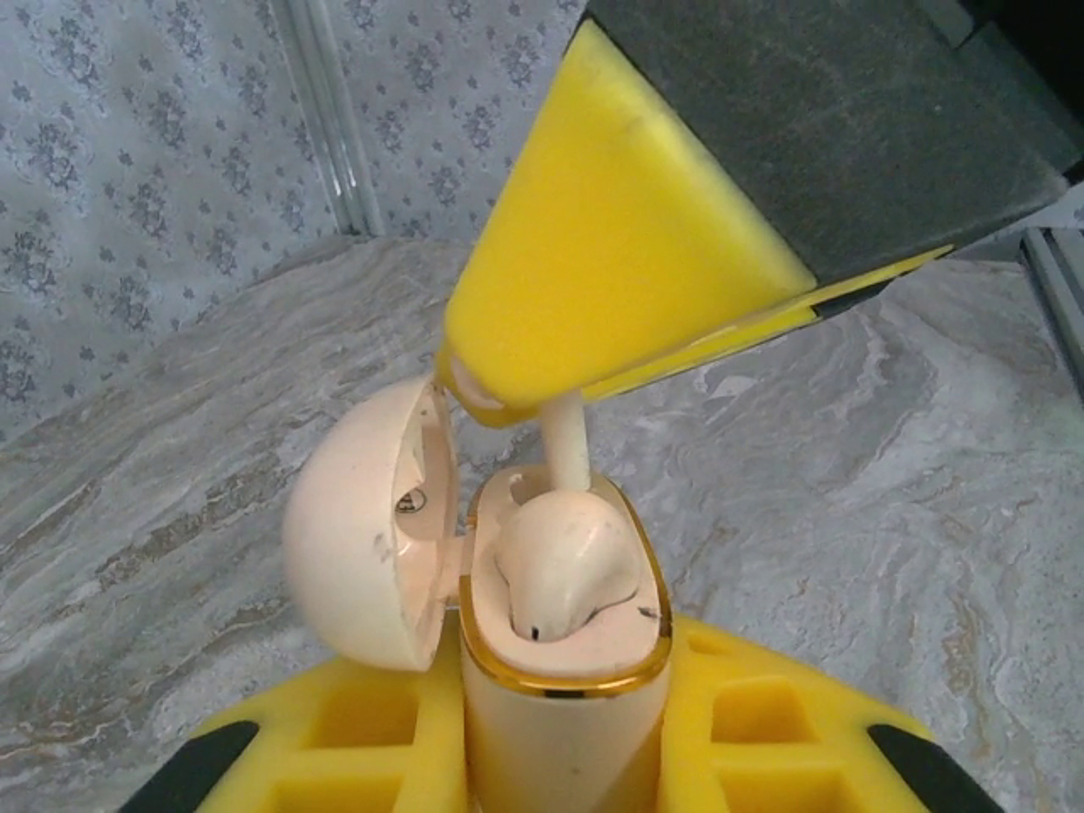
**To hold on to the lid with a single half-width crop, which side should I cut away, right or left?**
right

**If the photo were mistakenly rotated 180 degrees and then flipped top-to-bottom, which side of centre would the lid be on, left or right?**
right

